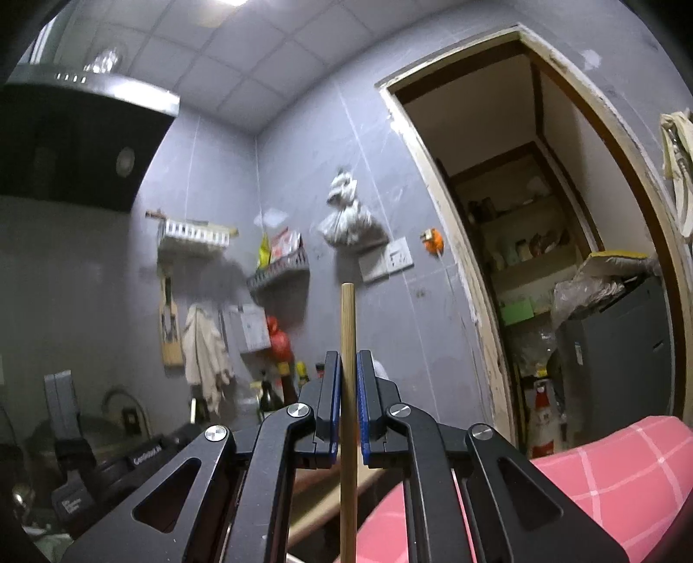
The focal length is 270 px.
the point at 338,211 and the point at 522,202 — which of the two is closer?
the point at 338,211

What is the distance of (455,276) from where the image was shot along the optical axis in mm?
682

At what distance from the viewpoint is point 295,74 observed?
1.018 metres

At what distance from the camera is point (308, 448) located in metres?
0.066

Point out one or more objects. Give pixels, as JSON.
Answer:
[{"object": "thicker wooden chopstick", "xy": [348, 320]}, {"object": "range hood", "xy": [78, 143]}]

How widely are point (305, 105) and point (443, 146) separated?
3.460ft

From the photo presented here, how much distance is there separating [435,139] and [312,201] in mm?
1159

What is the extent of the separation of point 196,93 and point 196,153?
1.268 feet

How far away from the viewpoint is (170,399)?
2.059 feet

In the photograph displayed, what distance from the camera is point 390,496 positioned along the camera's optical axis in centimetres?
33.5

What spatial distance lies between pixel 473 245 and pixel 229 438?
0.858m

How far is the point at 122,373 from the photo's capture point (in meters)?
0.532

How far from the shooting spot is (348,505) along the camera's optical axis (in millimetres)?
90

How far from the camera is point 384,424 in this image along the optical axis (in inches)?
3.00

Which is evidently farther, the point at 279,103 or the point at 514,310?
the point at 514,310

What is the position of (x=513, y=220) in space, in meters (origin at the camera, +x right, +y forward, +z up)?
(1.267, 1.660, 0.517)

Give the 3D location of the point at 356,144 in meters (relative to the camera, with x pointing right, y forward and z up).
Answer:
(0.048, 0.906, 0.549)

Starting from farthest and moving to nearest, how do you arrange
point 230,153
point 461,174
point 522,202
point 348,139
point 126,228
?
1. point 461,174
2. point 522,202
3. point 230,153
4. point 348,139
5. point 126,228
